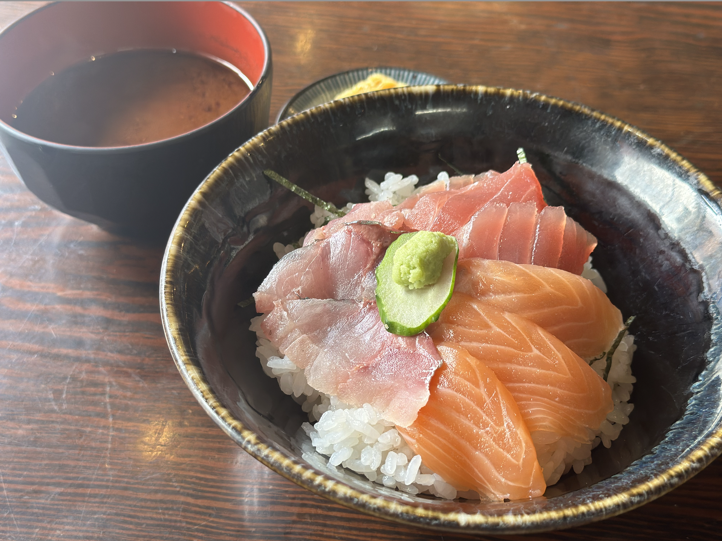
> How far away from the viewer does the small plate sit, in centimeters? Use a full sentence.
The camera is separated from the small plate by 40.3 centimetres.
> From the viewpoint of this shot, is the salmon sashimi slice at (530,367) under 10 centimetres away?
no
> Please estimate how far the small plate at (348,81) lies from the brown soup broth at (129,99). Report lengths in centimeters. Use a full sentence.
Measured in 3D, the distance from the small plate at (348,81) to the brown soup broth at (129,99) is 12.5 centimetres.
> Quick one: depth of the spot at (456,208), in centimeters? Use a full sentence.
The z-distance from the camera to the spot at (456,208) is 26.9 centimetres.
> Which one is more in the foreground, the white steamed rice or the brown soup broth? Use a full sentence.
When the white steamed rice and the brown soup broth are compared by distance to the camera, the closer is the white steamed rice.
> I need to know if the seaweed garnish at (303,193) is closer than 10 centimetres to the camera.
no
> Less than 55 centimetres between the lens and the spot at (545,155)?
yes
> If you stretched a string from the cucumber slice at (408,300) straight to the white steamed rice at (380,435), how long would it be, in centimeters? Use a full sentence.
Measured in 3D, the distance from the cucumber slice at (408,300) to the white steamed rice at (380,435) is 4.4 centimetres.
